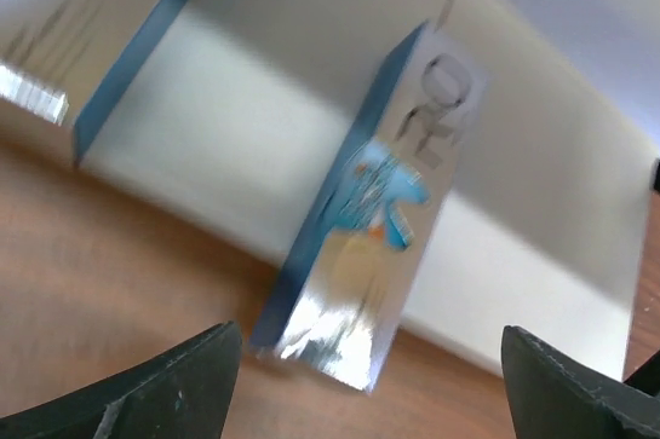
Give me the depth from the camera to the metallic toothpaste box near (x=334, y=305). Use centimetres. approximately 19.1 cm
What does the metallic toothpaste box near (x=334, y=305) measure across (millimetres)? approximately 58 mm
